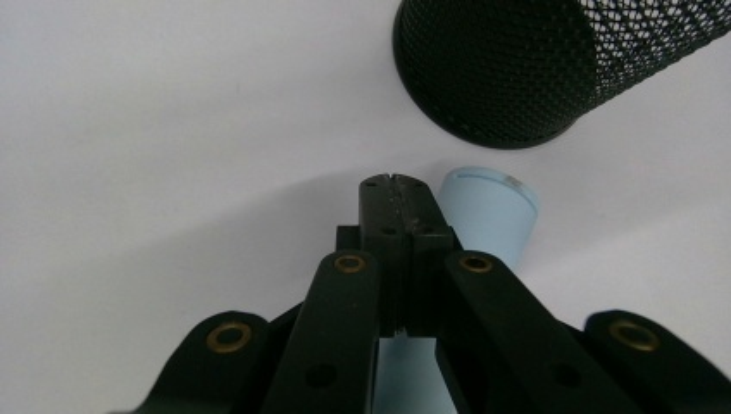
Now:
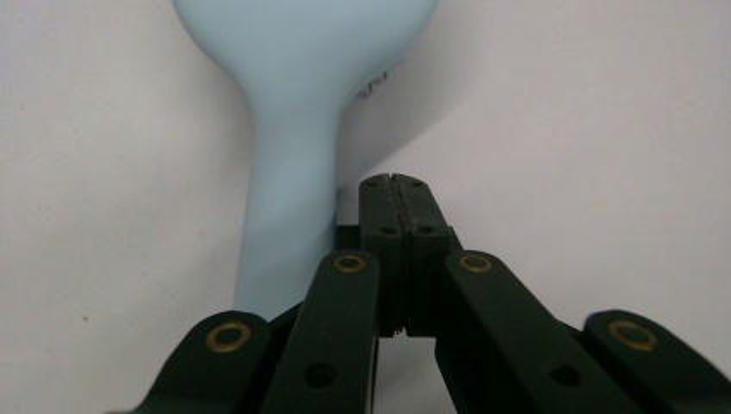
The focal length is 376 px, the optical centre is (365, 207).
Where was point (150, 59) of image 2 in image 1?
out of view
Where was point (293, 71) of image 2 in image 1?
out of view
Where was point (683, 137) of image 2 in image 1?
out of view
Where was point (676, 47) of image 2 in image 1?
out of view
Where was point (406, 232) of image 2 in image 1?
on the gripper
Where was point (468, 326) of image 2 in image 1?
on the gripper
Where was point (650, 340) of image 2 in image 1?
on the gripper
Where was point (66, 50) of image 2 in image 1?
out of view
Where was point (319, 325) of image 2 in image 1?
on the gripper
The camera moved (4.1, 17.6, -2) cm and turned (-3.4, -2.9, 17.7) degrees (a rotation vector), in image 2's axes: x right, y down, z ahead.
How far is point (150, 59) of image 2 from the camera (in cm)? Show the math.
Match in image 1: out of view, so can't triangulate
Depth by eye: about 12.2 cm
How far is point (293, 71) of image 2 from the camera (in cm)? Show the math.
Match in image 1: out of view, so can't triangulate
Depth by eye: about 8.8 cm
